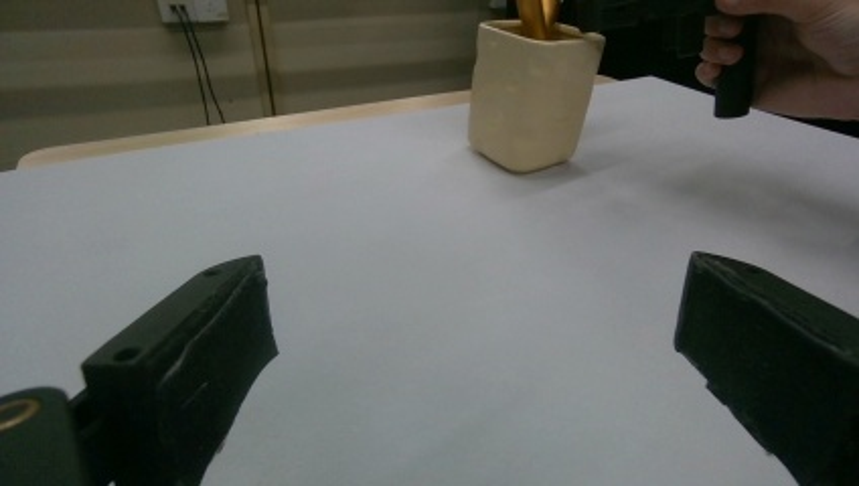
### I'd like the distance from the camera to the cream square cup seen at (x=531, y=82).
Approx. 32.7 cm

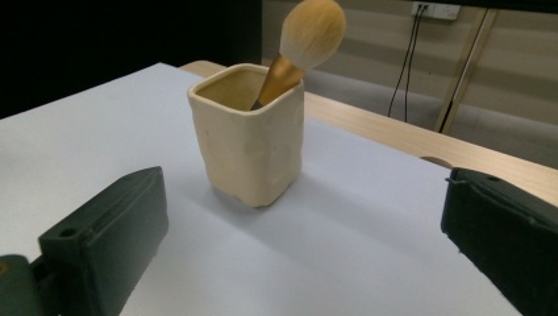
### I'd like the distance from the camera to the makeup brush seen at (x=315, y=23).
Approx. 20.4 cm

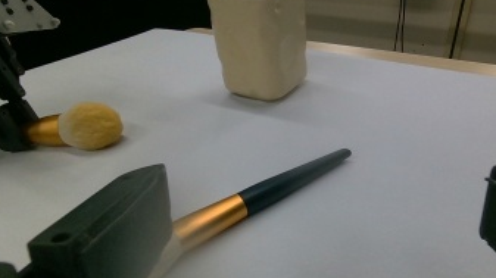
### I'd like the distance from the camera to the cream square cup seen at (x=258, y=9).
Approx. 29.5 cm

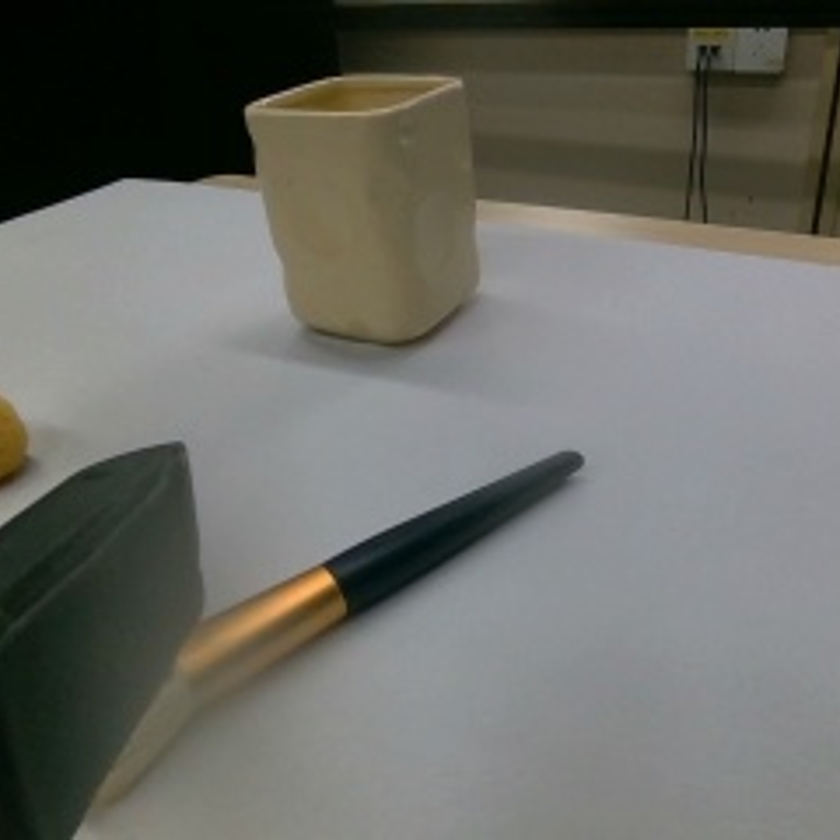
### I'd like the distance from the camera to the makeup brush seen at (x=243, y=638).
Approx. 20.4 cm

